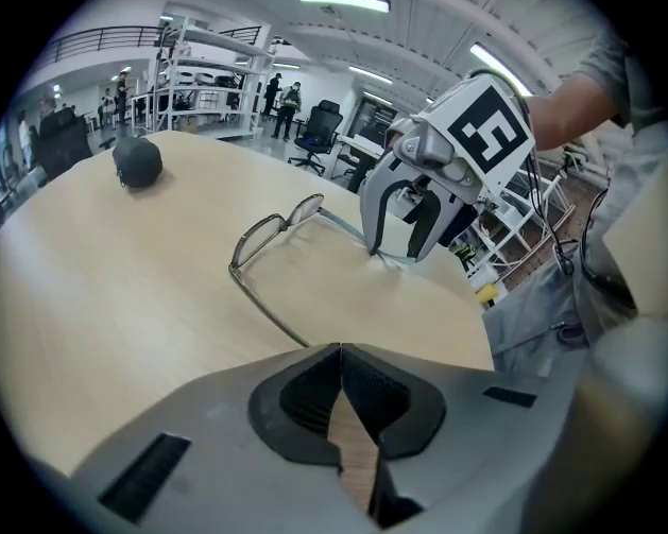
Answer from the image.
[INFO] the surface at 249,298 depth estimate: 0.113 m.
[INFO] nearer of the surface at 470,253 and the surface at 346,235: The surface at 346,235.
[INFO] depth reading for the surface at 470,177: 0.110 m.
